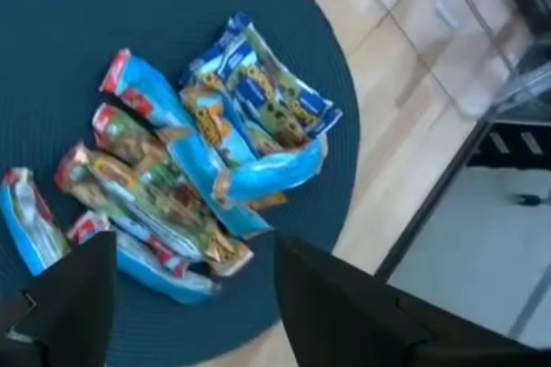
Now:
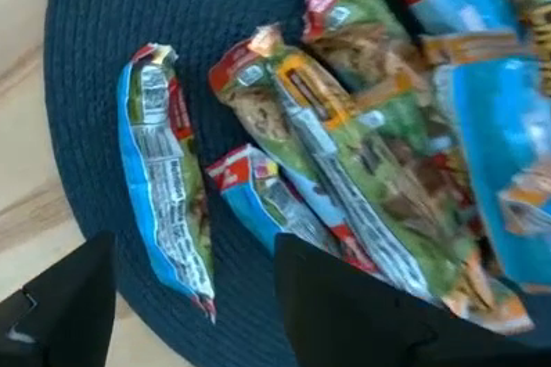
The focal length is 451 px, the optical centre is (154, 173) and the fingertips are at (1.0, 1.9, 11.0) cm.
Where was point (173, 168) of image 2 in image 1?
[48, 239]
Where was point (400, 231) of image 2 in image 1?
[177, 228]
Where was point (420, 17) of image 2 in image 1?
[151, 121]
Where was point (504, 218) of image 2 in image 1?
[218, 206]
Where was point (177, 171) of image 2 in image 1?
[51, 240]
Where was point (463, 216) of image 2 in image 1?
[204, 212]
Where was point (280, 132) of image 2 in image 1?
[103, 198]
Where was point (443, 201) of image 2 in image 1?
[192, 207]
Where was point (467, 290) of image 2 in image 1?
[218, 247]
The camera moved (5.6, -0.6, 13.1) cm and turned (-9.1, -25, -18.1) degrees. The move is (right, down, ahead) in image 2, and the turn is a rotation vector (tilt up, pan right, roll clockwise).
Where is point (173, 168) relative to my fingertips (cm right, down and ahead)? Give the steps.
Match in image 1: (48, 239)
Lens distortion: small
Without the rotation = (48, 239) rotated by (9.1, 25, 18.1) degrees = (241, 162)
Shift in x = 241 - 173 = 68 px
Pixels from centre = 241 - 154 = 87 px
Depth = (focal length * move right - pixels from centre * move ahead) / shift = (451 * 5.6 - 87 * 13.1) / 68 = (2525.6 - 1139.7) / 68 = 1385.9 / 68 = 20.4 cm
Right of the camera = (x - centre x) * depth / focal length = (173 - 154) * 20.4 / 451 = 0.9 cm
Down from the camera = (y - centre y) * depth / focal length = (168 - 173) * 20.4 / 451 = -0.2 cm
Offset = (right, down, depth) - fingertips = (0.9, -0.2, 20.4) - (1.0, 1.9, 11.0) = (-0.1, -2.1, 9.4) cm
Would the fingertips close on that exact spot? no
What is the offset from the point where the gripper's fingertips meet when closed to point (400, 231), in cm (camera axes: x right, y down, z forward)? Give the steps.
Match in image 1: (177, 228)
Lens distortion: small
Without the rotation = (177, 228) rotated by (9.1, 25, 18.1) degrees = (379, 197)
Shift in y = 197 - 231 = -34 px
Pixels from centre = 197 - 173 = 24 px
Depth = (focal length * move down - pixels from centre * move ahead) / shift = (451 * (-0.6) - 24 * 13.1) / (-34) = (-270.6 - 314.4) / (-34) = -585 / (-34) = 17.2 cm
Right of the camera = (x - centre x) * depth / focal length = (400 - 154) * 17.2 / 451 = 9.4 cm
Down from the camera = (y - centre y) * depth / focal length = (231 - 173) * 17.2 / 451 = 2.2 cm
Offset = (right, down, depth) - fingertips = (9.4, 2.2, 17.2) - (1.0, 1.9, 11.0) = (8.4, 0.3, 6.2) cm
Would the fingertips close on that exact spot? no
